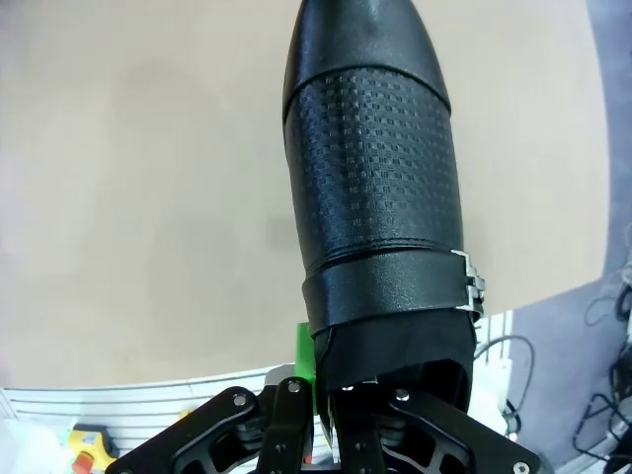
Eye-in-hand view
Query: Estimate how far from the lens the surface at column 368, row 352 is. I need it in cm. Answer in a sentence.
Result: From the lens, the surface at column 368, row 352 is about 9.9 centimeters away.
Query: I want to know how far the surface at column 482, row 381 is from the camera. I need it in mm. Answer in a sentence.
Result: From the viewpoint of this photo, the surface at column 482, row 381 is 539 millimeters away.
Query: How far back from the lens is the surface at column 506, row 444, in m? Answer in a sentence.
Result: The camera sees the surface at column 506, row 444 at a depth of 0.074 meters.
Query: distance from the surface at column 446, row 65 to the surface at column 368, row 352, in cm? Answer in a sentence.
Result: The distance from the surface at column 446, row 65 to the surface at column 368, row 352 is 28.6 centimeters.
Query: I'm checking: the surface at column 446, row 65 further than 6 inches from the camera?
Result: yep
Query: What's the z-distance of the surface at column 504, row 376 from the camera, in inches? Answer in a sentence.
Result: The depth of the surface at column 504, row 376 is 21.3 inches.
